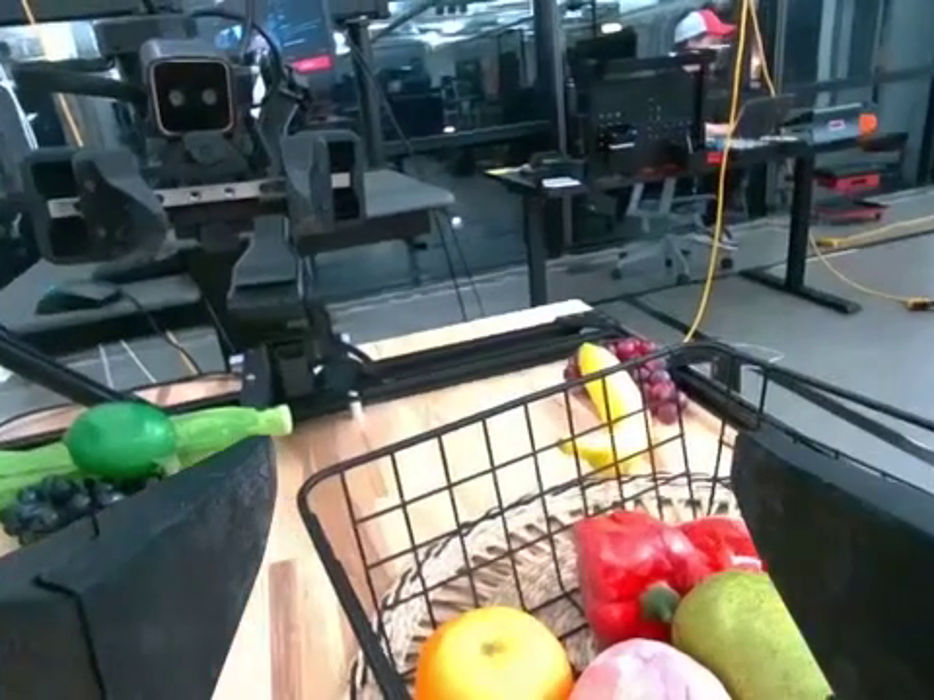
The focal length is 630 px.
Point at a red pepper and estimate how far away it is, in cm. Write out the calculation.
Position in the image: (643, 564)
Endpoints: (581, 582), (707, 569)
Apparent span = sqrt((707 - 581)**2 + (582 - 569)**2) = 127 px
True span ~ 6.5 cm
Distance from the camera = focal length * true span / apparent span = 630 * 6.5 / 127 = 32.2 cm
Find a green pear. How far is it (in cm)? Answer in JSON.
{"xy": [734, 625], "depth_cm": 27.2}
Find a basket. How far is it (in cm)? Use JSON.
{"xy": [522, 485], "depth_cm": 51.0}
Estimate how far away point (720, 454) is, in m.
0.513
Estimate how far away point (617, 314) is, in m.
3.089
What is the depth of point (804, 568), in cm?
8.8
